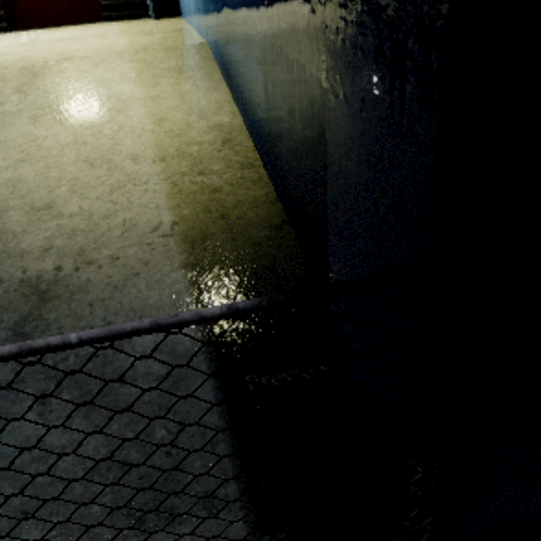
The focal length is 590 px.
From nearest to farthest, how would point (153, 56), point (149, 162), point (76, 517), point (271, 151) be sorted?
point (76, 517) → point (271, 151) → point (149, 162) → point (153, 56)

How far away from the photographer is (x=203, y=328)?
460cm

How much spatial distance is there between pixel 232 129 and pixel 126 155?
47.2 inches

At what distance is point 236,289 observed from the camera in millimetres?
4926

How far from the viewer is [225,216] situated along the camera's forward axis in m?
5.68

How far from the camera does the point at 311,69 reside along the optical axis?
4185mm

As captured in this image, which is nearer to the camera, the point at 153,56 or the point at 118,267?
the point at 118,267

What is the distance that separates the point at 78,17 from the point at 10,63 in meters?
2.84

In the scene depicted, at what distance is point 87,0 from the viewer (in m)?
10.5

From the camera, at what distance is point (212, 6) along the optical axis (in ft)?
24.8

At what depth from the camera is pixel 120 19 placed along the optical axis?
10658mm

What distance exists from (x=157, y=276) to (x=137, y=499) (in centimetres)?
206

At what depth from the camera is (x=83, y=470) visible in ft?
12.1

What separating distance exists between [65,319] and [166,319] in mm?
3461

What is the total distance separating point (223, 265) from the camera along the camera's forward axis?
5152mm

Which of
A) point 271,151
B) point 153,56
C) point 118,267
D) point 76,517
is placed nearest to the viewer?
point 76,517

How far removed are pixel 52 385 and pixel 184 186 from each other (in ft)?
8.37

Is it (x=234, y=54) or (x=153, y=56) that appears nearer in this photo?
(x=234, y=54)

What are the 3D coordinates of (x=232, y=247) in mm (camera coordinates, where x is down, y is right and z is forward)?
(-160, -332, 5334)

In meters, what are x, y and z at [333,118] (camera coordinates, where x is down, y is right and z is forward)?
(-0.55, 0.24, 2.34)

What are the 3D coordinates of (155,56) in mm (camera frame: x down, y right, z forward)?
(-2651, -1469, 8224)

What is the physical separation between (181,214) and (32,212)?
140cm
